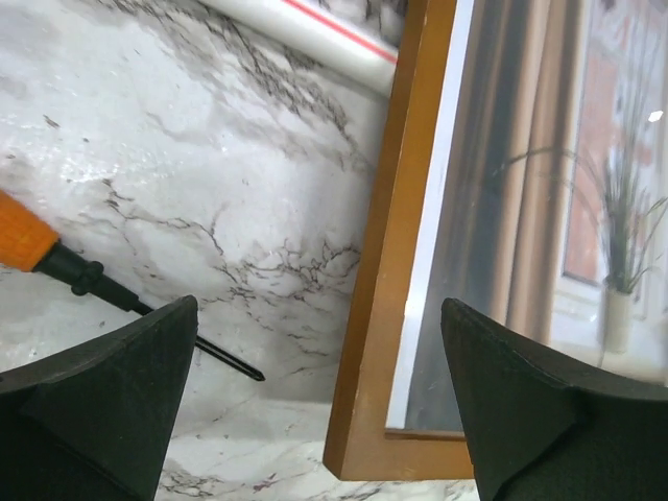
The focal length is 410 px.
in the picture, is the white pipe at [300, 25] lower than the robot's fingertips No.
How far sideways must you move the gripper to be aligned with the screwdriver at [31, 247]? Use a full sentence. Lining my fingers up with the screwdriver at [31, 247] takes a sideways move of 12 cm to the left.
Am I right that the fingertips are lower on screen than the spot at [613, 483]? No.
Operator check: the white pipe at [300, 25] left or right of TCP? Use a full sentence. Measured against the claw, the white pipe at [300, 25] lies left.
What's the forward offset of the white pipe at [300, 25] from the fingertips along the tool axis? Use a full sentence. Along where the gripper points, the separation between its tips and the white pipe at [300, 25] is 14 cm.
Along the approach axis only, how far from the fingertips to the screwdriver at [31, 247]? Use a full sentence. Ignoring sideways offset, the screwdriver at [31, 247] is ahead of the fingertips along the gripper's pointing direction by 3 cm.
